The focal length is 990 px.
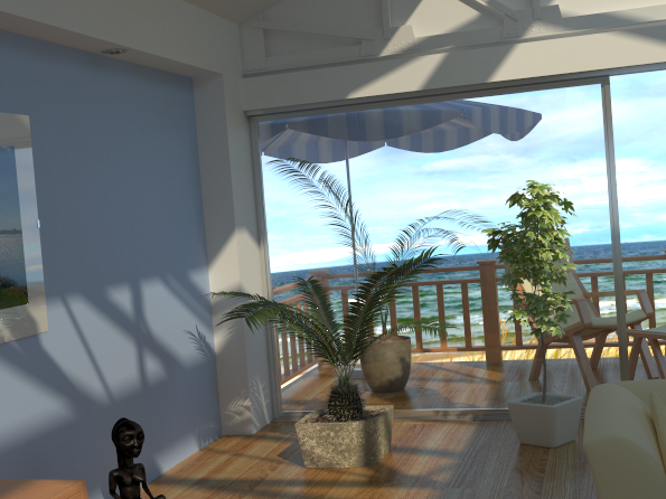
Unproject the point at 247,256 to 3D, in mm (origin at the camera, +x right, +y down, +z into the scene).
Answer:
(-532, 46, 6172)

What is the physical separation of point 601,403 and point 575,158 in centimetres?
286

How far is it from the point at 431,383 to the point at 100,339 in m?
2.29

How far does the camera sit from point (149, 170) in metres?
5.35

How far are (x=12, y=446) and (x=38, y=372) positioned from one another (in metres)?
0.35

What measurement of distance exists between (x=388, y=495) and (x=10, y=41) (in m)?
2.63

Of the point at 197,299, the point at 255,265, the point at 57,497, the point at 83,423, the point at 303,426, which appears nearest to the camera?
the point at 57,497

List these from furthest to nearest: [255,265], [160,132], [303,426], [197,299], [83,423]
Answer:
[255,265], [197,299], [160,132], [303,426], [83,423]

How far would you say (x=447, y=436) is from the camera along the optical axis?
566cm

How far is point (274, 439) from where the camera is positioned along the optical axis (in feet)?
19.3

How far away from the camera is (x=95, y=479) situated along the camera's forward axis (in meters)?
4.59

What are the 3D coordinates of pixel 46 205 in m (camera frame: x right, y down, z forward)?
(-1.27, -0.20, 4.32)

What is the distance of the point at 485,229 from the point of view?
5433mm

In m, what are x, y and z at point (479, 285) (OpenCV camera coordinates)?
(0.88, 0.22, 6.06)

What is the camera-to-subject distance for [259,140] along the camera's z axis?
20.9 ft

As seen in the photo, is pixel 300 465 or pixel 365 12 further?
pixel 365 12

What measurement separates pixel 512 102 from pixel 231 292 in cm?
202

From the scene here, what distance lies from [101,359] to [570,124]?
3.01 m

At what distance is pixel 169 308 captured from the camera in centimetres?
549

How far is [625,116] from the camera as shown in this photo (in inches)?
473

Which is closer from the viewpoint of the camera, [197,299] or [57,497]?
[57,497]

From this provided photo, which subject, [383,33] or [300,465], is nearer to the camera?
[300,465]

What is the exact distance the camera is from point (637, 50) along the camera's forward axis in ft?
18.4
